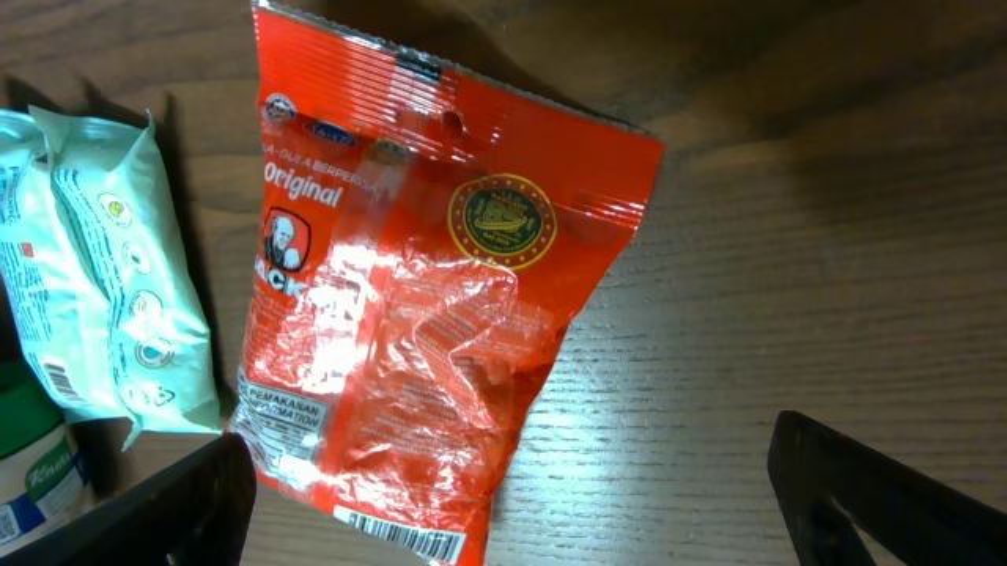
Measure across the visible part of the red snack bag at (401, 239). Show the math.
Real size ≈ 14.0 cm
Edges: (306, 502), (463, 69)
Apparent size = √((463 - 306)² + (502 - 69)²) = 461 px
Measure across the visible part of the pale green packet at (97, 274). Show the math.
Real size ≈ 12.2 cm
Edges: (54, 114), (140, 429)
Apparent size = √((140 - 54)² + (429 - 114)²) = 327 px
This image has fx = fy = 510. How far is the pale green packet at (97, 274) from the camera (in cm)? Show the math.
Distance from the camera = focal length · real size / apparent size = 510 · 12.2 / 327 = 19.0 cm
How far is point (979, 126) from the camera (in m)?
0.123
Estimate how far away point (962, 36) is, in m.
0.119
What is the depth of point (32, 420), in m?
0.211
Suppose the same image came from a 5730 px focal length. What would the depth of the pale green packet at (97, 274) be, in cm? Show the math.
Distance from the camera = focal length · real size / apparent size = 5730 · 12.2 / 327 = 213.8 cm
